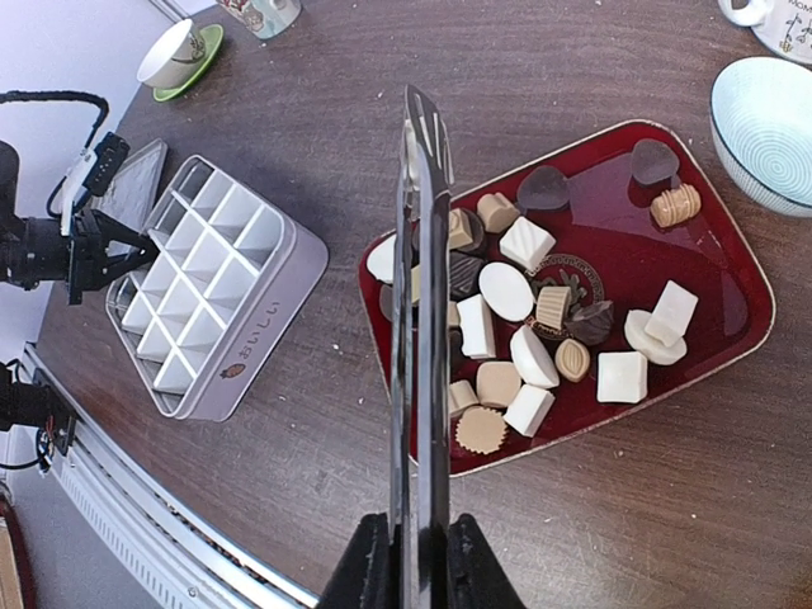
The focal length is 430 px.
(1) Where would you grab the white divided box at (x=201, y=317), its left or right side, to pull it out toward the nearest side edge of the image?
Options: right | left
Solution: left
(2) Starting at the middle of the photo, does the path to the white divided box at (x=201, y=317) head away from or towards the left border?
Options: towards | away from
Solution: towards
